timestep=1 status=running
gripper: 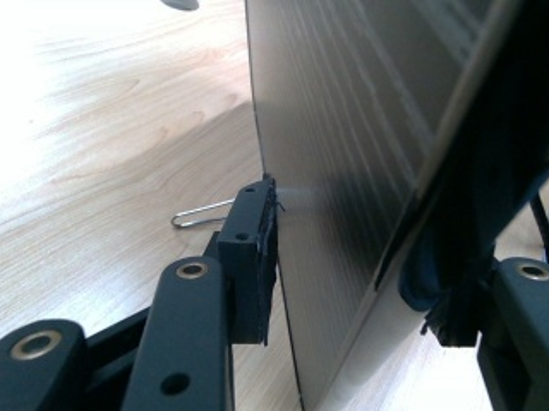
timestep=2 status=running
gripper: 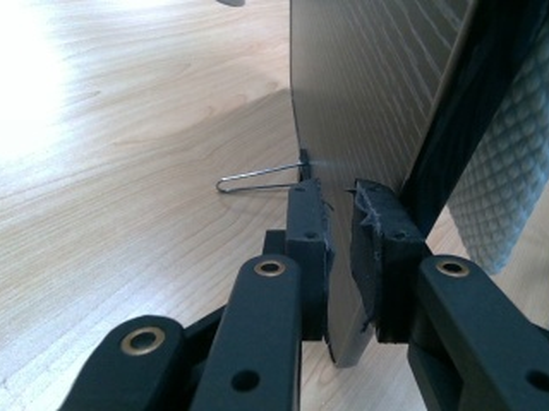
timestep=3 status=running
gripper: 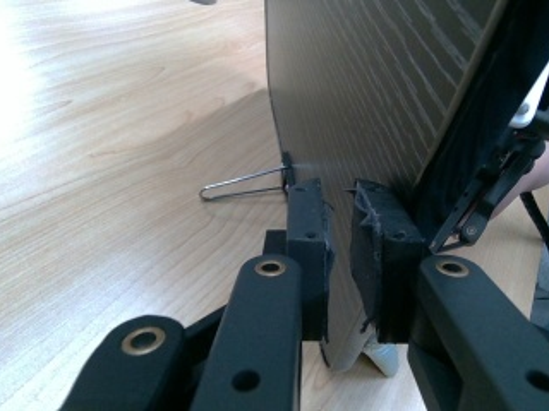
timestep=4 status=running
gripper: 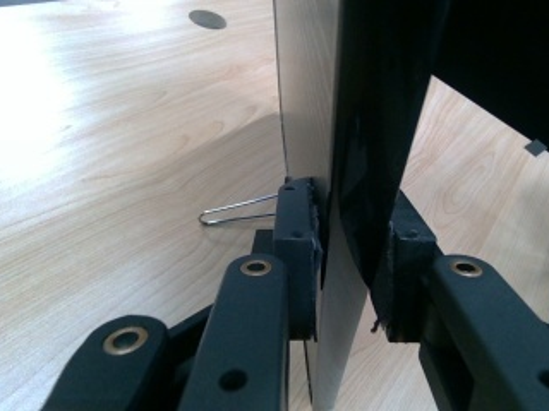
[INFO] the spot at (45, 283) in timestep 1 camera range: 223mm
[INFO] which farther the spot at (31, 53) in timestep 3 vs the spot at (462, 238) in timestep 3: the spot at (31, 53) in timestep 3
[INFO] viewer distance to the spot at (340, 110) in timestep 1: 81mm
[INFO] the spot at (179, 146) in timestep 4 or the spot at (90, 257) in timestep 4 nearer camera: the spot at (90, 257) in timestep 4
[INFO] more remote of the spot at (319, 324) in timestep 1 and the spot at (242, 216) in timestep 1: the spot at (319, 324) in timestep 1
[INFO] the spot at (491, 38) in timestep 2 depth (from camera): 62mm
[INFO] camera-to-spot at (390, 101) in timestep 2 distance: 101mm
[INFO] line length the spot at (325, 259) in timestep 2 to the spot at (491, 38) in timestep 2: 53mm
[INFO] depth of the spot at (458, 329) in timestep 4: 60mm
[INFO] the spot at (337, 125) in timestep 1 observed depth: 84mm
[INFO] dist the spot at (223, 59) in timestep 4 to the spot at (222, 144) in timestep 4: 150mm
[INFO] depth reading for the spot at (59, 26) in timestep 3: 363mm
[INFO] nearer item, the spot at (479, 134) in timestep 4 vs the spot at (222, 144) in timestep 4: the spot at (222, 144) in timestep 4
